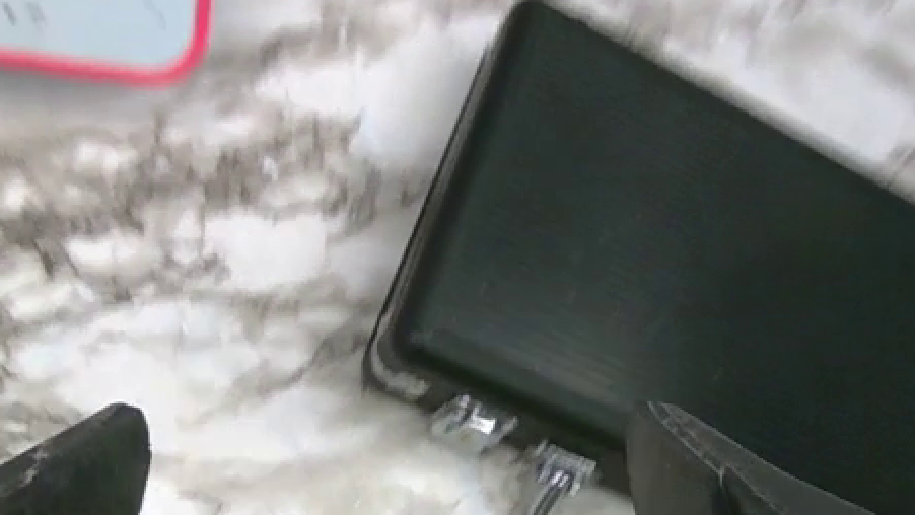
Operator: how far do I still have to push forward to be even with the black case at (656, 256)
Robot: 0.191 m along the approach axis.
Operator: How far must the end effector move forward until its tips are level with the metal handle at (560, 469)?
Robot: 0.111 m.
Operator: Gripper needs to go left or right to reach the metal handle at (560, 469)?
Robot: For the metal handle at (560, 469), it's right.
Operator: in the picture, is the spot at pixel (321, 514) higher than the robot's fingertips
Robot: No.
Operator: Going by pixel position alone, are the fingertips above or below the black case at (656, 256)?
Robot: The fingertips appear below the black case at (656, 256) in the photo.
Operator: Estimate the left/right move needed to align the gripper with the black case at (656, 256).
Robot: 0.108 m right to line up with the black case at (656, 256).
